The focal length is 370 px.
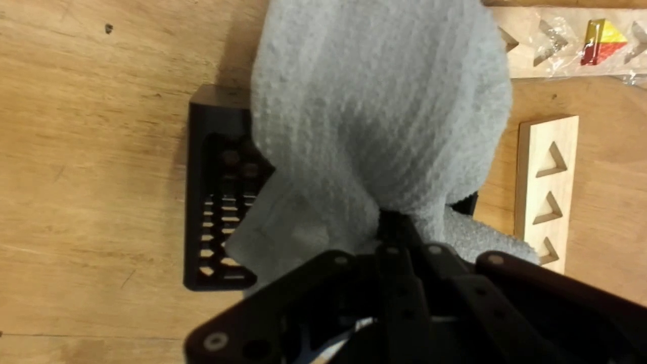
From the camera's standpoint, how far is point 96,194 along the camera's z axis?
0.26 metres

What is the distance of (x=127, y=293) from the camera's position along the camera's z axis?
28.5 cm

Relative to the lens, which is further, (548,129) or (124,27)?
(548,129)

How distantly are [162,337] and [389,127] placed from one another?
0.27 meters

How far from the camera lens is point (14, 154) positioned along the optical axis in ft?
0.78

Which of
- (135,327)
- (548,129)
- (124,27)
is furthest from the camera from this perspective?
(548,129)

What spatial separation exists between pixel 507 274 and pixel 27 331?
1.077 feet

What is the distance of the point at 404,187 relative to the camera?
0.14m

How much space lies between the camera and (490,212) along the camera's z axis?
356mm

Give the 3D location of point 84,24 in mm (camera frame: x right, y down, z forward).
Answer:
(-148, -98, 228)

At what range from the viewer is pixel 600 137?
36.5 centimetres

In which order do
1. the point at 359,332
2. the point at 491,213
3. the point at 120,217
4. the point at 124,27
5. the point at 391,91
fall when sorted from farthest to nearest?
the point at 491,213
the point at 120,217
the point at 124,27
the point at 391,91
the point at 359,332

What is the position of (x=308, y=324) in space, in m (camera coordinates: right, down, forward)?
(-0.005, 0.040, 0.107)

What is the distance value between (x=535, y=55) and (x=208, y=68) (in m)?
0.26

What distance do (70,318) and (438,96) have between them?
11.98 inches

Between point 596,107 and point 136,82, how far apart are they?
1.302 ft

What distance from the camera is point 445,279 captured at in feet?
0.35

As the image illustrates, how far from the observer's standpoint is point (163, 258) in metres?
0.28

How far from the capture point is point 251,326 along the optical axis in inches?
3.52

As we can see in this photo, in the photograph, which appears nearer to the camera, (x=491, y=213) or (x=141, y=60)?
(x=141, y=60)

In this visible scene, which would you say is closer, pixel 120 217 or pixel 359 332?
pixel 359 332

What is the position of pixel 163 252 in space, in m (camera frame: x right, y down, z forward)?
(-0.124, 0.052, 0.283)

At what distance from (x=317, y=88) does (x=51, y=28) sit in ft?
0.63
